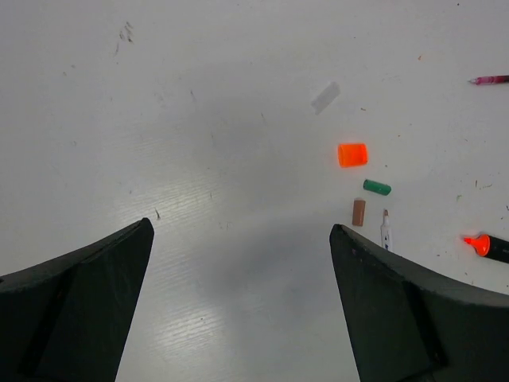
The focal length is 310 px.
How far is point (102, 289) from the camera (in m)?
0.101
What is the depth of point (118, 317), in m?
0.115
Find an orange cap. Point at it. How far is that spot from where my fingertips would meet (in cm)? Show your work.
Where the fingertips would meet: pixel (241, 230), depth: about 14.9 cm
Orange cap: pixel (352, 154), depth: about 37.6 cm
Ahead = object depth - fingertip depth = 37.6 - 14.9 = 22.7 cm
Right of the fingertips: about 12.6 cm
Down from the fingertips: about -6.4 cm
Distance = sqrt(ahead^2 + right^2 + down^2) = sqrt(22.7^2 + 12.6^2 + (-6.4)^2) = 26.7 cm
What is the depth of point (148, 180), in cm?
35.2
